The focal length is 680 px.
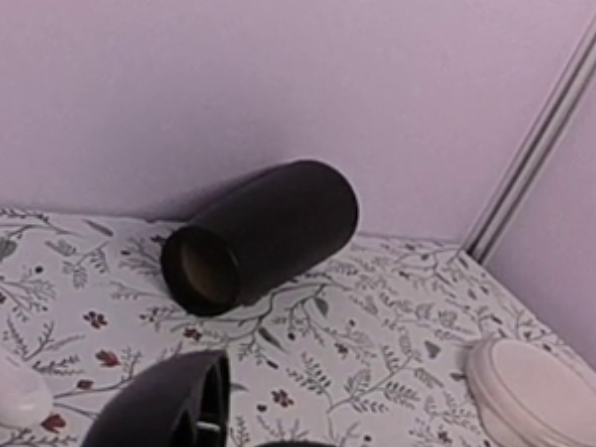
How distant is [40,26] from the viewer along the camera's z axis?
463 mm

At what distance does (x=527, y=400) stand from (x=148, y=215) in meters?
0.38

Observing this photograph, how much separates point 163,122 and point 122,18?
105mm

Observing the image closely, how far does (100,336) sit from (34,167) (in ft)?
0.56

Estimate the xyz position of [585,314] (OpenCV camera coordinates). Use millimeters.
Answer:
(382, 115, 841)

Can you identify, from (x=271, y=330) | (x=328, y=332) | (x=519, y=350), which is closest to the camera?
(x=271, y=330)

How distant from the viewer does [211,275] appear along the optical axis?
1.673ft

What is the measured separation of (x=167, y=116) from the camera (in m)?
0.57

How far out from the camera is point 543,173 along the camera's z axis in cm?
90.9

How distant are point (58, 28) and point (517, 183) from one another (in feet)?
2.17

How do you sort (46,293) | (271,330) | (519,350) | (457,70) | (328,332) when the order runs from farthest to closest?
(457,70) > (519,350) > (328,332) > (271,330) > (46,293)

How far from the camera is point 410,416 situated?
517mm

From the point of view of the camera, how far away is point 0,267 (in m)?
0.45

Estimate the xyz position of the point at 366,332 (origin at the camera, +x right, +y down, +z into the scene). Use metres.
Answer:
(0.062, 0.099, 0.606)

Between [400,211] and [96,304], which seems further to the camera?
[400,211]

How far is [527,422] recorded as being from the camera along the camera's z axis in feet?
1.78

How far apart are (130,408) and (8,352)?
1.024 ft

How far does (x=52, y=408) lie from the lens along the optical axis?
36.2 centimetres

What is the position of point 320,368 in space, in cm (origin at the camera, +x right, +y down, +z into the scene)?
(1.8, 11.3, 52.1)

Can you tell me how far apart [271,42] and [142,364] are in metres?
0.31

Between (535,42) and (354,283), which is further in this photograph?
(535,42)

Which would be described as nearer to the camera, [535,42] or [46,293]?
[46,293]

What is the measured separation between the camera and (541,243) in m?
0.90
